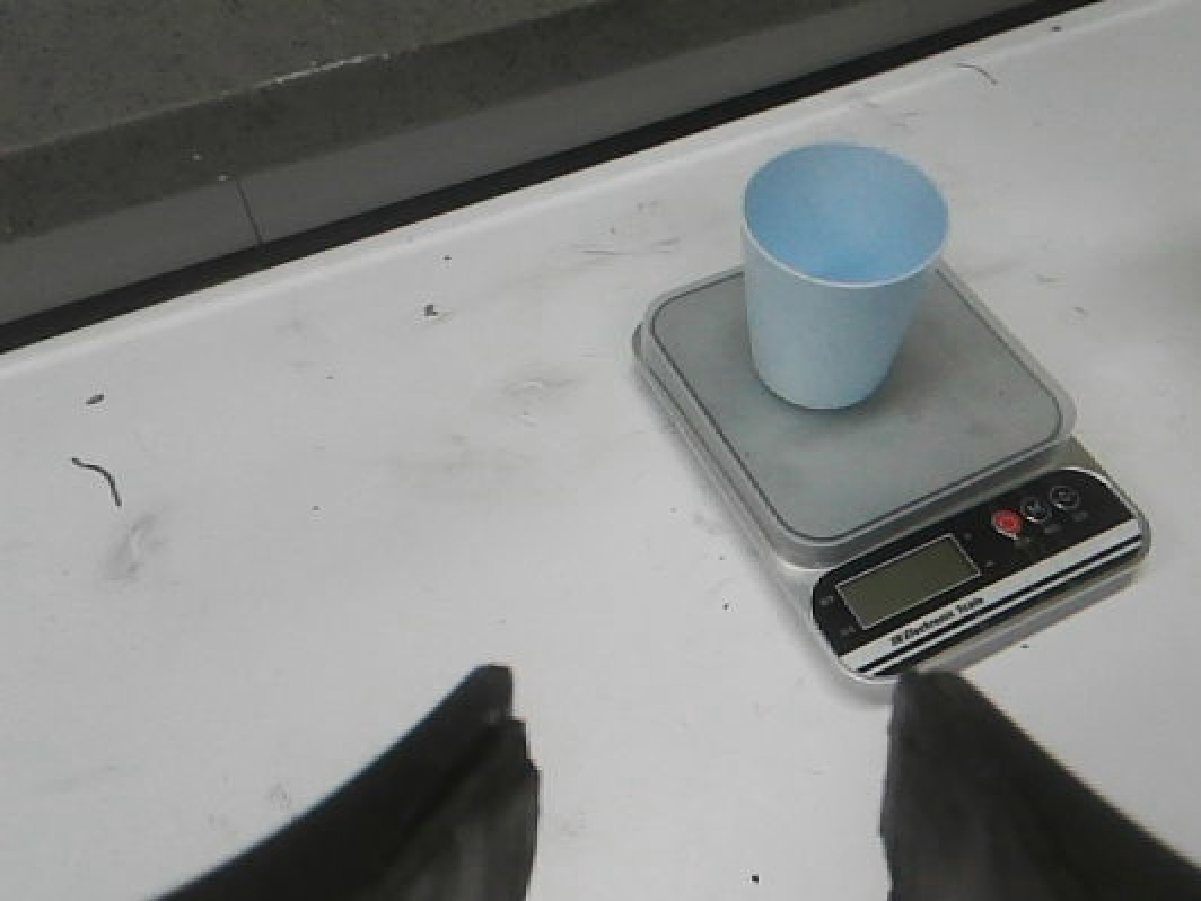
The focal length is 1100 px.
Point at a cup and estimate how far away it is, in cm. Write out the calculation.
Pixel: (845, 220)
Edges: (845, 143), (845, 405)
Span in the image = 405 - 143 = 262 px
Actual span ~ 9.9 cm
Depth = focal length * actual span / span in the image = 1100 * 9.9 / 262 = 41.6 cm
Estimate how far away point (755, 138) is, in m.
0.606
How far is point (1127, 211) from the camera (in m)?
0.584
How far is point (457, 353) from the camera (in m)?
0.506
